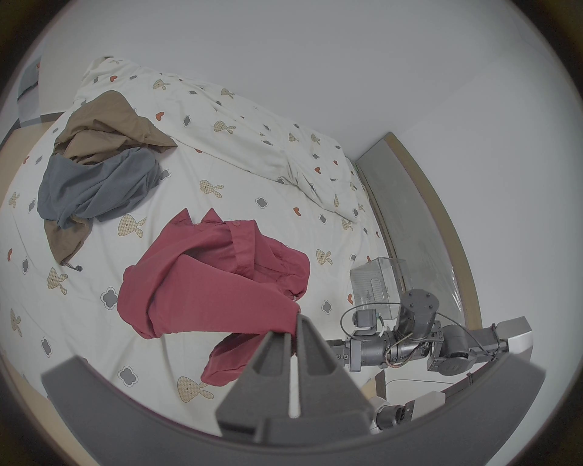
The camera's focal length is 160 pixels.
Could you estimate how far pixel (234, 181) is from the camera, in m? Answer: 0.52 meters
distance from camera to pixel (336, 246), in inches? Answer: 26 inches
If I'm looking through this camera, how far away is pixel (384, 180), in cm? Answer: 103 centimeters
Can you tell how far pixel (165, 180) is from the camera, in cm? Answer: 37 centimeters
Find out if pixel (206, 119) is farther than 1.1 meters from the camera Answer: No
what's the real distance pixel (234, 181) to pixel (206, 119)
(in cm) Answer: 29 centimeters
